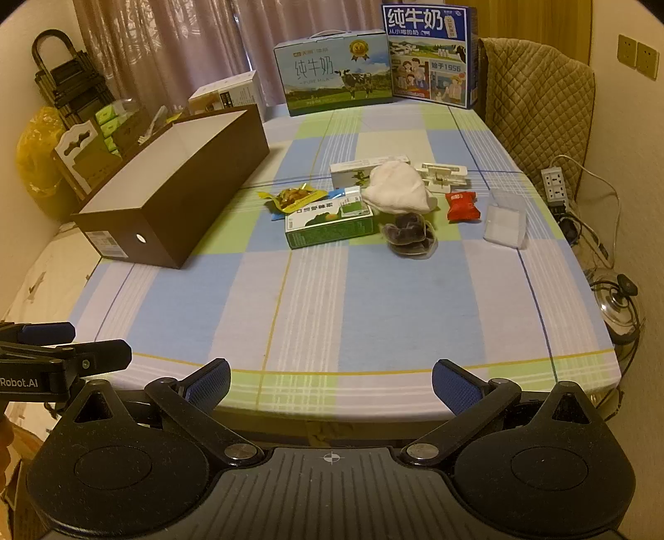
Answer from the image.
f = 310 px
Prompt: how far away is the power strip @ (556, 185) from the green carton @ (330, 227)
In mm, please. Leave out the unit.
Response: 805

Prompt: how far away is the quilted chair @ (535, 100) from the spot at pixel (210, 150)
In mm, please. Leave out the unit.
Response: 844

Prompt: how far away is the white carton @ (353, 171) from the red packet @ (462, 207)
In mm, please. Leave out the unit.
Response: 168

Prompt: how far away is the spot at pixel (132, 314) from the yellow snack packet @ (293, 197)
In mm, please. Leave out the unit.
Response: 280

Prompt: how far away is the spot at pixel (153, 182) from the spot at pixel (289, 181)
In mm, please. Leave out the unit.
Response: 323

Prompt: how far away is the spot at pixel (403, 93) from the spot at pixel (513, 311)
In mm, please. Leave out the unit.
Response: 664

